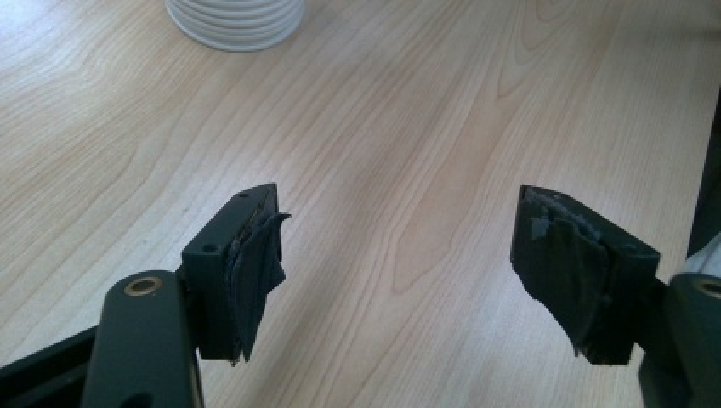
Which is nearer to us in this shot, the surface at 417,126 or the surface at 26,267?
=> The surface at 26,267
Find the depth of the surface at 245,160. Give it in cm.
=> 16.6 cm
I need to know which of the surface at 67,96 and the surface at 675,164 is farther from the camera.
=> The surface at 675,164
